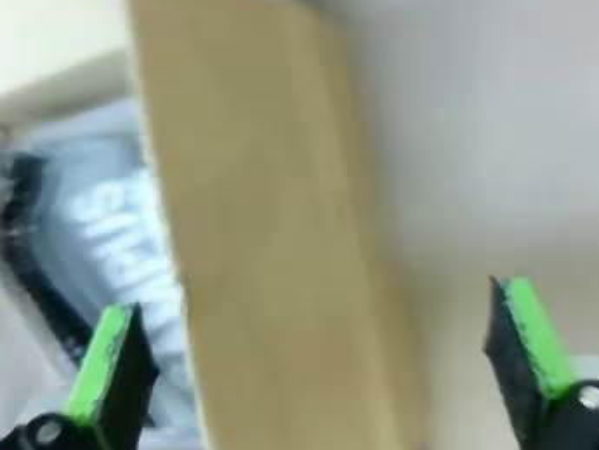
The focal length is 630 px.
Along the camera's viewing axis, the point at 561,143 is 34.7 cm out.
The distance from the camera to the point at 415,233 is 38.5 cm.
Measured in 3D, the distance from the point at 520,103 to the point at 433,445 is 22.4 cm.
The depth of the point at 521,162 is 35.7 cm.
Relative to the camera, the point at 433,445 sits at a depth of 39.5 cm.
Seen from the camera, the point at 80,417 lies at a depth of 10.9 cm.
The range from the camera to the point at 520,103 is 35.3 cm.
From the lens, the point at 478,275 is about 37.4 cm away.
